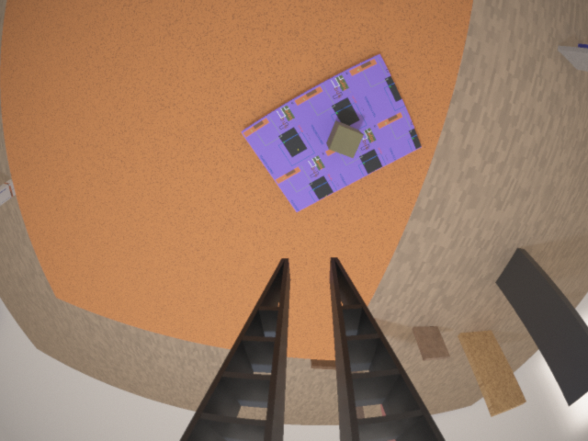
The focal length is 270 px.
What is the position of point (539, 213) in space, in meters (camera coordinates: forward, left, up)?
(1.424, -1.890, 0.053)

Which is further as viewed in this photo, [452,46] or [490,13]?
[490,13]

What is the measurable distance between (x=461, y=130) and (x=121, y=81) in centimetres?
148.5

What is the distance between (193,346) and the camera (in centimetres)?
219.9

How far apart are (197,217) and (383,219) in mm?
319

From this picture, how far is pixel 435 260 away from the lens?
1630 millimetres

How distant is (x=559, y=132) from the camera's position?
3.596 ft

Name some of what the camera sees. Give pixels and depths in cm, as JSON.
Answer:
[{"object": "book", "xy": [312, 122], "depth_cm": 34.8}, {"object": "cube", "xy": [344, 139], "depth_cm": 32.4}]

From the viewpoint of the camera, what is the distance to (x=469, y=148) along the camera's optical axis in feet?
4.03

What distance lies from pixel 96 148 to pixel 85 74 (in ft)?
0.44

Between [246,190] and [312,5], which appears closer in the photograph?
[312,5]

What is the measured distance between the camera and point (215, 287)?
0.52 metres

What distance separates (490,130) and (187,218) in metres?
1.57

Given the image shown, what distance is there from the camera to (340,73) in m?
0.32

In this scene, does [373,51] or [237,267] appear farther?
[237,267]

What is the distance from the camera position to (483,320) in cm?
204.4

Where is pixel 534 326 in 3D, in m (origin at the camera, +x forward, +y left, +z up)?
(1.238, -1.716, -0.766)

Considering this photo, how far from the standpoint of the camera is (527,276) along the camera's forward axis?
4.659 ft
